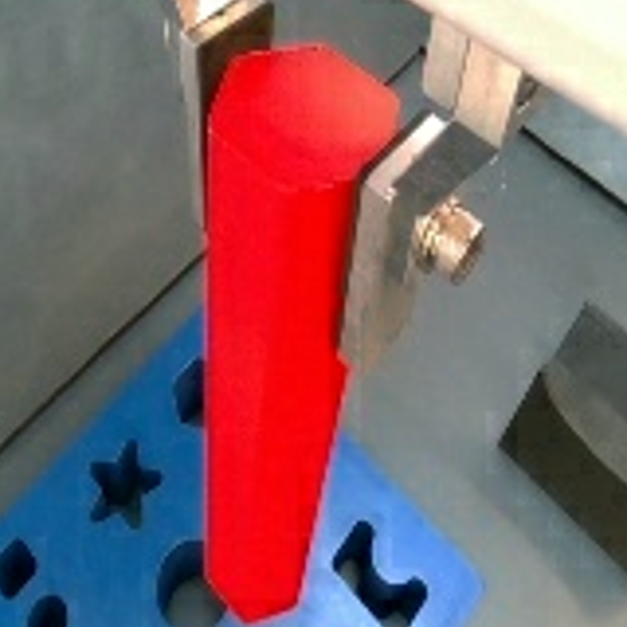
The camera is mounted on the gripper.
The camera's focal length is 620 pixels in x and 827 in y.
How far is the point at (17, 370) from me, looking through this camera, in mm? 411 millimetres
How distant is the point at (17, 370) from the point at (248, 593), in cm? 27.3 centimetres
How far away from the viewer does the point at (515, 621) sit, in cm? 39.6 centimetres
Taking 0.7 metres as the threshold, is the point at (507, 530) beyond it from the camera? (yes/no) No
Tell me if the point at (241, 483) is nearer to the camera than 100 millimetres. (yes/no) No
